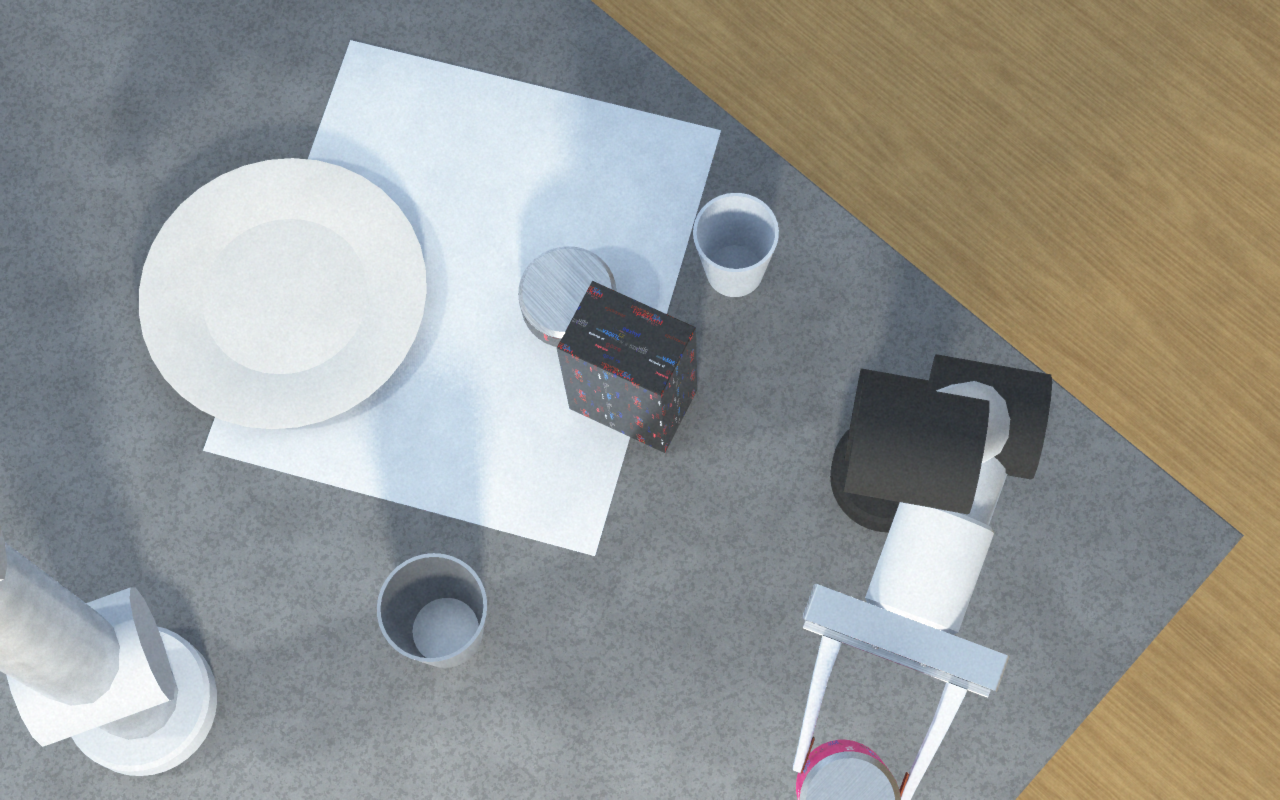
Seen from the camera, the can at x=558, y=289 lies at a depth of 1.81 meters.
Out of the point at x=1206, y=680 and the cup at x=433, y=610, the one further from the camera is the point at x=1206, y=680.
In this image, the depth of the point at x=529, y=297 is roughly 1.81 meters.
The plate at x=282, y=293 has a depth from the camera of 1.85 meters.
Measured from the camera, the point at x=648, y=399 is 1.67 meters away.
